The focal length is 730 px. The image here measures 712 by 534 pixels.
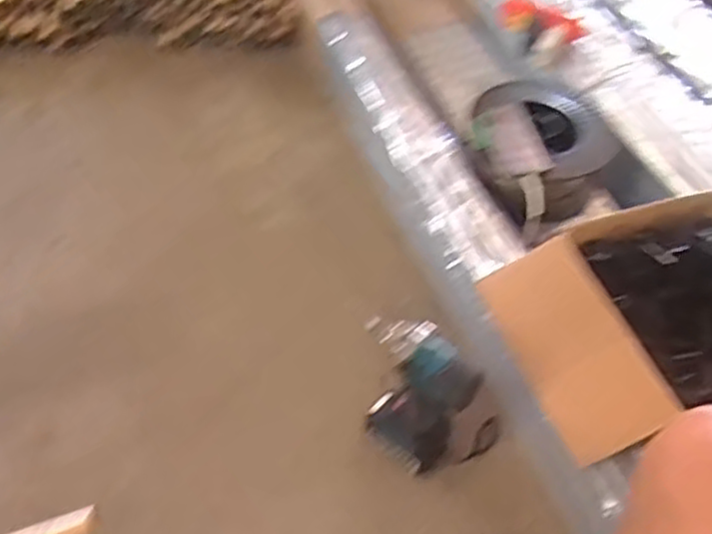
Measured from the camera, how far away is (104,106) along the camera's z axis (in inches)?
62.64

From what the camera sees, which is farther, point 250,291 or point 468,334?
point 250,291

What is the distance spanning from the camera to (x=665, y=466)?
54.2 centimetres

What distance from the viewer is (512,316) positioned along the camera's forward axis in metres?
0.960

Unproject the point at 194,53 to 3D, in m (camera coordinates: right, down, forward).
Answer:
(-0.355, -0.467, 1.635)

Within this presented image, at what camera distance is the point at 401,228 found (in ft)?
3.839

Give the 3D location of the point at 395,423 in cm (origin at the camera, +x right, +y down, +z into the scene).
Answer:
(5.3, 21.0, 97.3)

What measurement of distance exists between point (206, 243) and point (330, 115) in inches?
13.28

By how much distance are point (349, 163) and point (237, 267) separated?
0.267m

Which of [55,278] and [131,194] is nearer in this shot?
[55,278]

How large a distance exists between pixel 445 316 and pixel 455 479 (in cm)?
24.2

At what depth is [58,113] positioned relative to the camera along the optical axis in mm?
1584

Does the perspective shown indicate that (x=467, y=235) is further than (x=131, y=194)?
No

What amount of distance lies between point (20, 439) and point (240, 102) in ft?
2.598

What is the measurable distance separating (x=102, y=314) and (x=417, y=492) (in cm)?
57.9

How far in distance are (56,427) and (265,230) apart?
46.5cm

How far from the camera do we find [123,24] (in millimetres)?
1648

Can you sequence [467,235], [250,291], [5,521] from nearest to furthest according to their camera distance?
1. [5,521]
2. [467,235]
3. [250,291]

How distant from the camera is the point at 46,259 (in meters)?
1.275

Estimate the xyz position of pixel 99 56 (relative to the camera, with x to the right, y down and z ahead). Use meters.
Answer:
(-0.569, -0.466, 1.654)

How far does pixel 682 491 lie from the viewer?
529 millimetres

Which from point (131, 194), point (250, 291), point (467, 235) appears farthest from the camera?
point (131, 194)

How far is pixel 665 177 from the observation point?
3.895 ft
